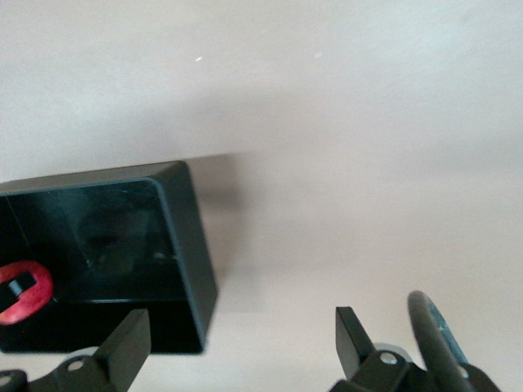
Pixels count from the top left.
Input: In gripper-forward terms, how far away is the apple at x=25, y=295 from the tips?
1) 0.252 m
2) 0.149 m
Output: 1
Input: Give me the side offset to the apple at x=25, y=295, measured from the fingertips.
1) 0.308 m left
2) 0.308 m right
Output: 1
